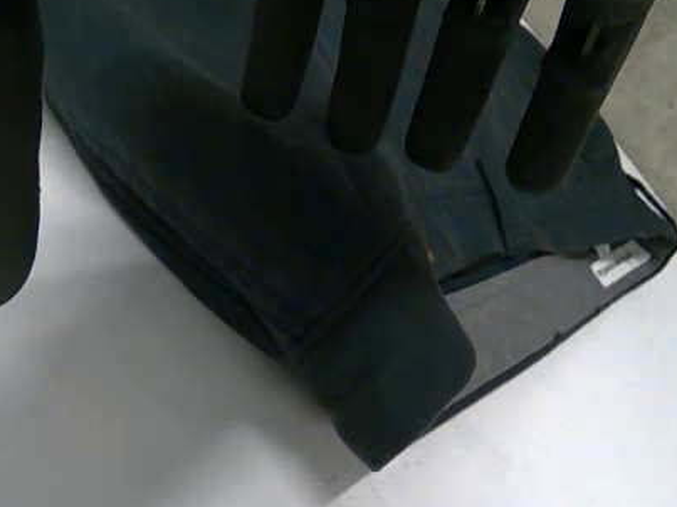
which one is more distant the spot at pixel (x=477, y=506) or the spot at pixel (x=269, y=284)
The spot at pixel (x=477, y=506)
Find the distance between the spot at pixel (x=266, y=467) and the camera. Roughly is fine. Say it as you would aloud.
Twenty-one centimetres
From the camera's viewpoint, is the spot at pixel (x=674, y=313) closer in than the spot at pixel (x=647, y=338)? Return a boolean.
False
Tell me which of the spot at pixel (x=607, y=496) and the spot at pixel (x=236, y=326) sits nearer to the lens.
The spot at pixel (x=236, y=326)
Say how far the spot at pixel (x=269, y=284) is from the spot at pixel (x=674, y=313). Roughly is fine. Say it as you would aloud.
Thirty-eight centimetres
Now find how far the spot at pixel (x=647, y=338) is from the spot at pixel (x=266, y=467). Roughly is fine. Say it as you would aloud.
Thirty centimetres
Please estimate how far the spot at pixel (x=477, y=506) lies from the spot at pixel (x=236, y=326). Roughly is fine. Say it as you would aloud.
Twelve centimetres
